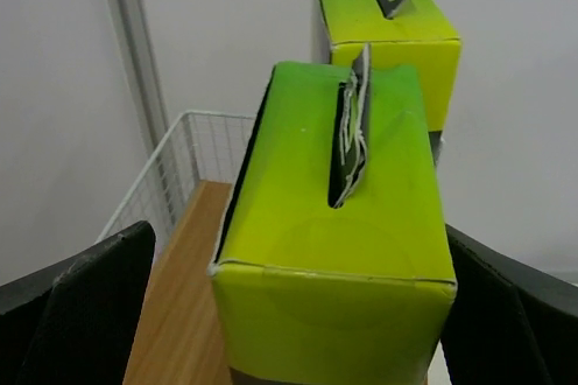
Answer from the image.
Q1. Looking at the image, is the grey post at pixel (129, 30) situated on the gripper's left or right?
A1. Left

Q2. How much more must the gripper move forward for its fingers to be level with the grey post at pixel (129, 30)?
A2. 0.370 m

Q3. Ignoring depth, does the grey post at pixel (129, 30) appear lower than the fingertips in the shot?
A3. No

